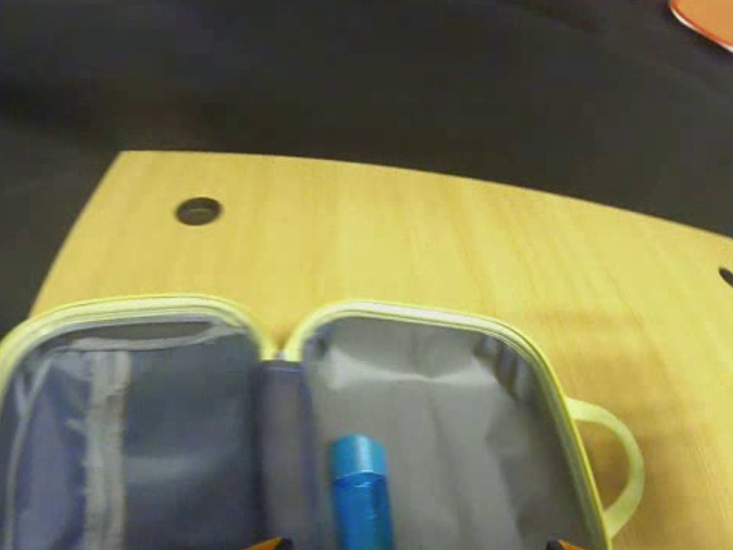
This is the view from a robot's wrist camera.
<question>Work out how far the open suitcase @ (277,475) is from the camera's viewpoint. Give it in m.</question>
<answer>0.272 m.</answer>
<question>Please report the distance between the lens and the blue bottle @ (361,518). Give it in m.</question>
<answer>0.309 m.</answer>
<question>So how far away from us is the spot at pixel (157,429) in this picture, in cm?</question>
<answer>31.0 cm.</answer>
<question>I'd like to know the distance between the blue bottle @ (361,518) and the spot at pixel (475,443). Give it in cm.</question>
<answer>13.4 cm.</answer>
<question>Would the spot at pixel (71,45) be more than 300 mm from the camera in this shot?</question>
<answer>Yes.</answer>
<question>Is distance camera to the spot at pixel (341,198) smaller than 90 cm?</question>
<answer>Yes.</answer>
